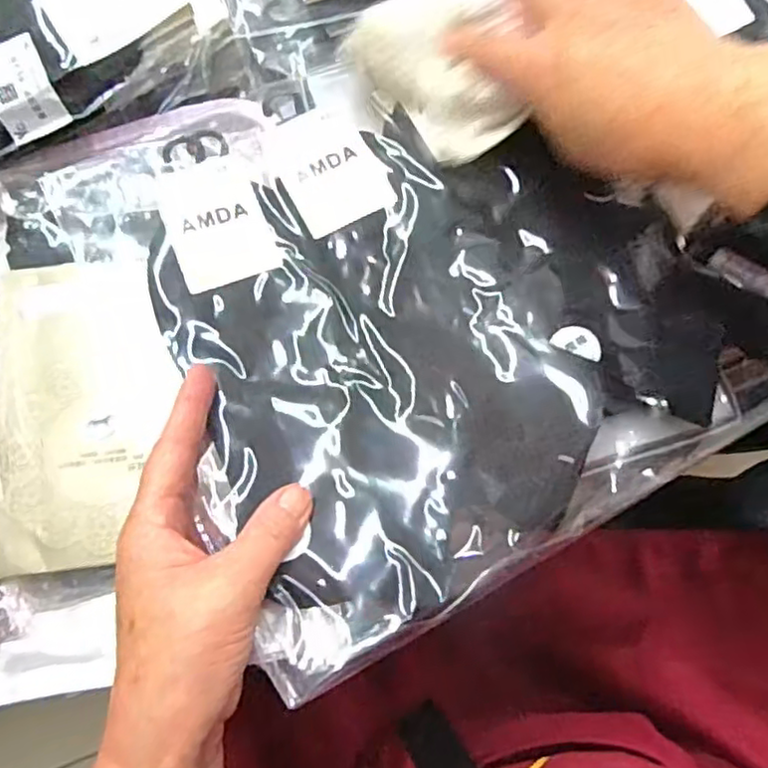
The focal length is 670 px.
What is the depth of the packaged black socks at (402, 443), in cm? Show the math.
Edges: (314, 111), (314, 699)
True size ≈ 28.9 cm
Size in pixels = 699 - 111 = 588 px
Distance = focal length · true size / size in pixels = 670 · 28.9 / 588 = 32.9 cm
